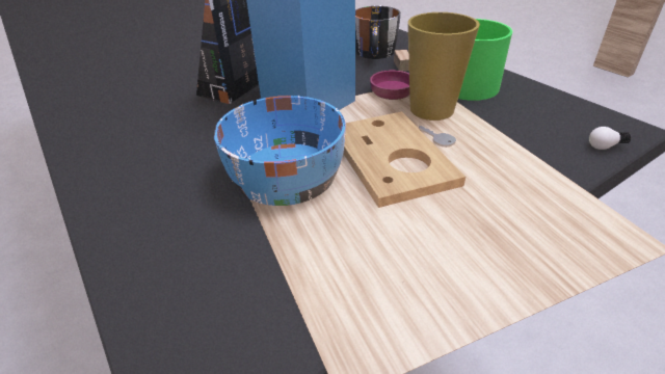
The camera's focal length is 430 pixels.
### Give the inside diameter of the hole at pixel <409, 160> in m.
0.043

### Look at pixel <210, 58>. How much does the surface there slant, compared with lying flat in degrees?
90

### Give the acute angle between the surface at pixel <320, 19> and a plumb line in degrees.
0

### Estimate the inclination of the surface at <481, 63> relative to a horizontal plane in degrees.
90

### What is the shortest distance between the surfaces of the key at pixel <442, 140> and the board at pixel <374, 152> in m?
0.009

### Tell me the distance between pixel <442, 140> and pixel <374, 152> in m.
0.084

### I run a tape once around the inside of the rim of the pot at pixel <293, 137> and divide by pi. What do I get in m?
0.118

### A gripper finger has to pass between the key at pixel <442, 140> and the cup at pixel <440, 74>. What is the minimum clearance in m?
0.020

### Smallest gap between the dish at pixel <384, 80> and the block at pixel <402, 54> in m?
0.036

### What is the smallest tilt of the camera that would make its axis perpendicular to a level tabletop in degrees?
52

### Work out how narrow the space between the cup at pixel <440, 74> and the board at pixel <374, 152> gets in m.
0.019

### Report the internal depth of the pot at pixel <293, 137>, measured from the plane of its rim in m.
0.053

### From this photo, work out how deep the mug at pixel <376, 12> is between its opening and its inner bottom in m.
0.059

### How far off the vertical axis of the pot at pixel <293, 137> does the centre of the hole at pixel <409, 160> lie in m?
0.125

